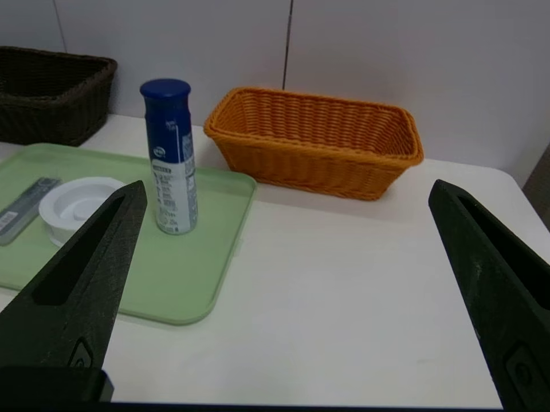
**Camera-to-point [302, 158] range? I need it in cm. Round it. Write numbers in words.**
Forty-nine centimetres.

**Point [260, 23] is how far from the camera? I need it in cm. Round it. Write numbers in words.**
Fifty-nine centimetres.

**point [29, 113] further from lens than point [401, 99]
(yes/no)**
No.

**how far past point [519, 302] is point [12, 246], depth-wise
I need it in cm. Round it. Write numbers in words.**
Thirty-three centimetres.

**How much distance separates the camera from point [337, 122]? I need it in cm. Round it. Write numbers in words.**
Sixty-three centimetres.

